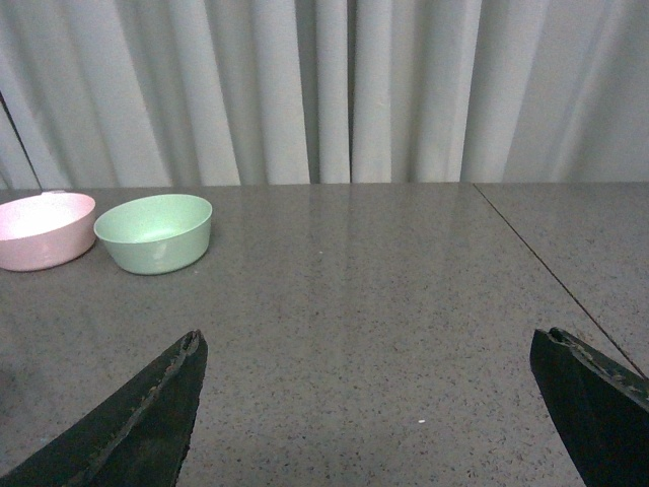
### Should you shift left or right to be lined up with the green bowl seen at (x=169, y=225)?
left

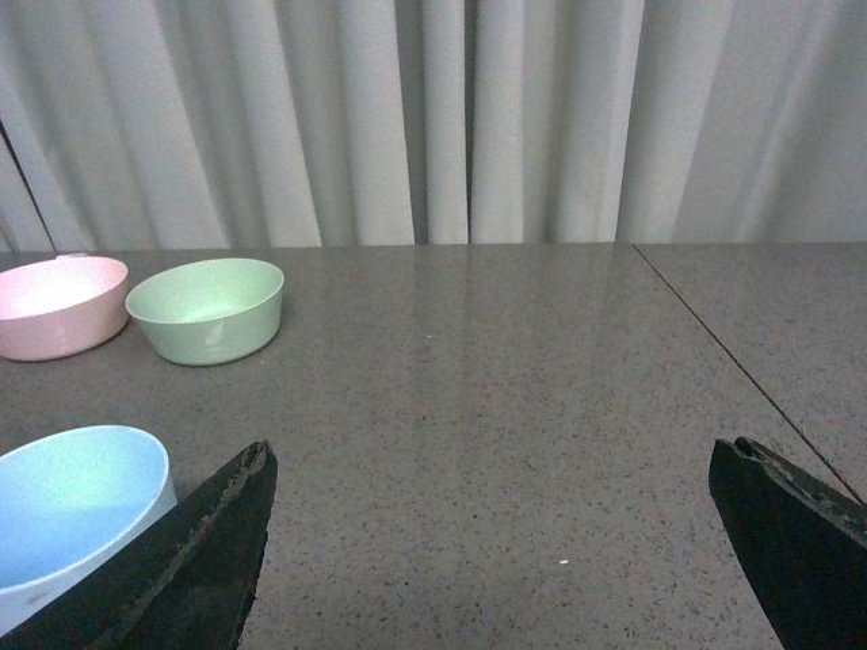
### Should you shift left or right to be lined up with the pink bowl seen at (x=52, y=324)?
left

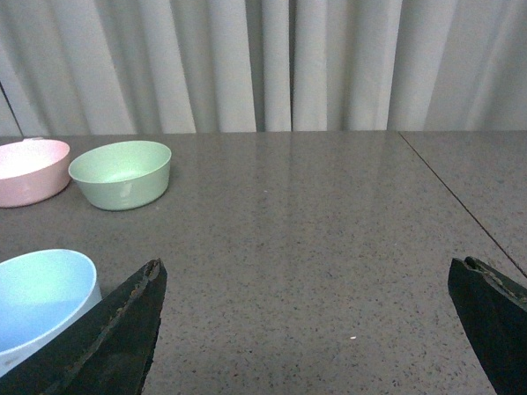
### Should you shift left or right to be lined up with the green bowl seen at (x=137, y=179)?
left

